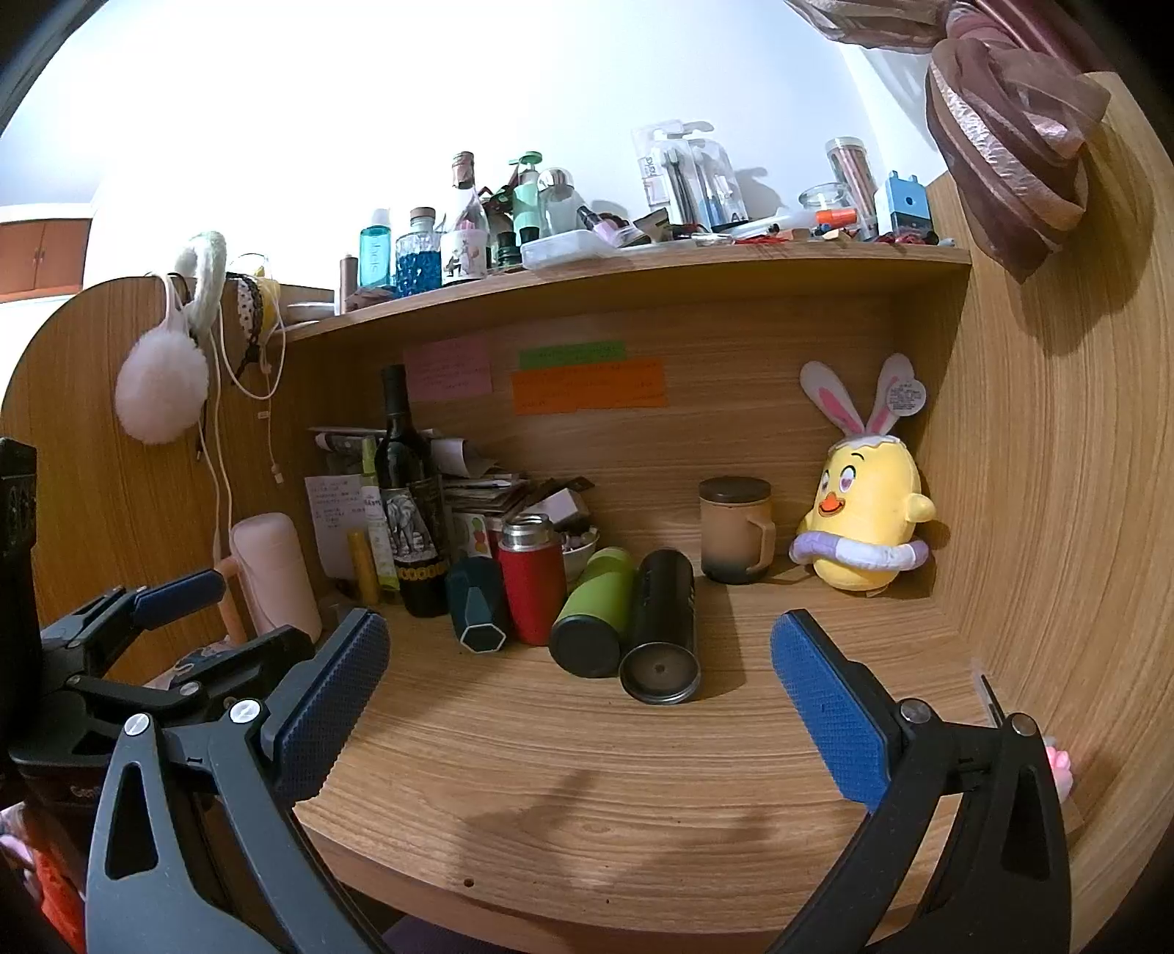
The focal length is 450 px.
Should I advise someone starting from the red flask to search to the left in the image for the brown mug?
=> no
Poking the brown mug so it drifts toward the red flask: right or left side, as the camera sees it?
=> right
